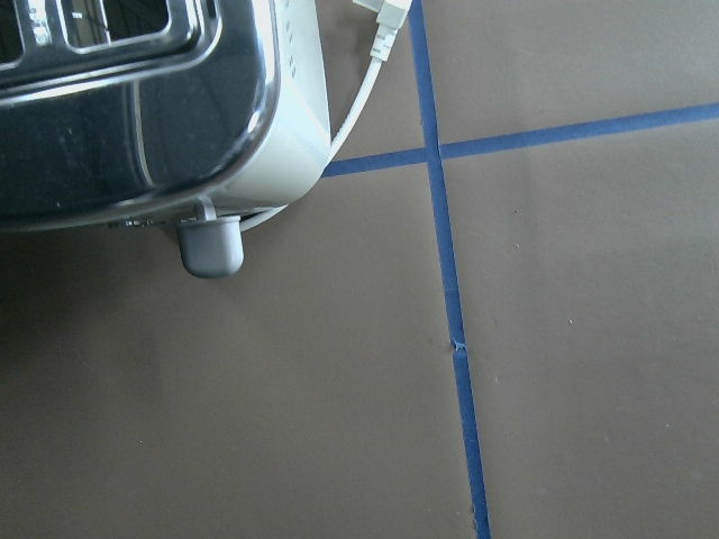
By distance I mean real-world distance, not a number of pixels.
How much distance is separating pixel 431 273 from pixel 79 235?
247 mm

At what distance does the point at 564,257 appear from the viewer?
0.347m

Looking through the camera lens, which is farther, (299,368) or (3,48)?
(299,368)

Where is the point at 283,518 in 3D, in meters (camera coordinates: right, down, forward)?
(-0.055, 0.177, 0.375)

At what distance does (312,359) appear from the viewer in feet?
1.192

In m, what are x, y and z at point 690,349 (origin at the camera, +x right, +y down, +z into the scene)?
(0.220, 0.051, 0.347)

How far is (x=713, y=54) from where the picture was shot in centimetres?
32.9

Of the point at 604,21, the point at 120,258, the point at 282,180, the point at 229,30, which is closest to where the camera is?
the point at 229,30

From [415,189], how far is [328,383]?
0.480 ft

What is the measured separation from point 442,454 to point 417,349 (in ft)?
0.249

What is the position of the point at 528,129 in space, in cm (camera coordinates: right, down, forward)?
(11.0, -9.3, 34.1)

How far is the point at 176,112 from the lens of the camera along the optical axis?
0.567ft

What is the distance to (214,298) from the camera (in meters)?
0.363

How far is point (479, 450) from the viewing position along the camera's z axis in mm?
362

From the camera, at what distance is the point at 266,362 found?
14.38 inches

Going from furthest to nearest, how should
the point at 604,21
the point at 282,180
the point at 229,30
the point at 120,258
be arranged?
the point at 120,258 → the point at 604,21 → the point at 282,180 → the point at 229,30

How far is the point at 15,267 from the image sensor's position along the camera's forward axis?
370 millimetres

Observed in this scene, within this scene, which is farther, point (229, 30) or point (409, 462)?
point (409, 462)

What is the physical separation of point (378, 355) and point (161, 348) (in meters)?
0.153

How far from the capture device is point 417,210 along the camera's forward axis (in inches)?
13.76

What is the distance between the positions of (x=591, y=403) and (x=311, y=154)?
24.9 cm

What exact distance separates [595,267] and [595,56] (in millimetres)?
136
